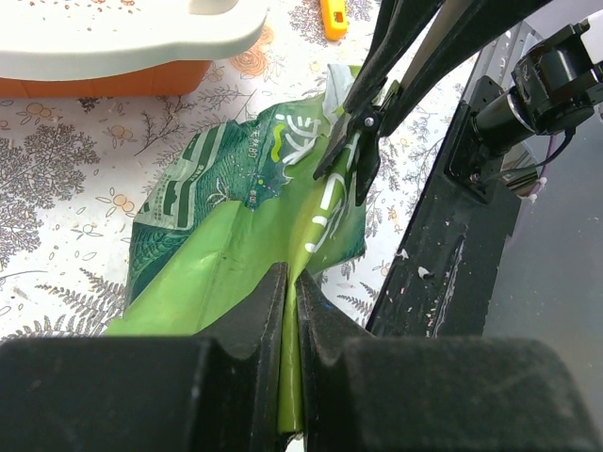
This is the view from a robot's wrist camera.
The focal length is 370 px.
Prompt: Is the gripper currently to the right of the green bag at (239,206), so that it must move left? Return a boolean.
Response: true

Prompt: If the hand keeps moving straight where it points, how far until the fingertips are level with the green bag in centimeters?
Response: roughly 5.5 centimetres

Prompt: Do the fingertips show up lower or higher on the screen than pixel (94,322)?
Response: higher

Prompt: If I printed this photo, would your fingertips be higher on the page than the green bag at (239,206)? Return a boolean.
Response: false

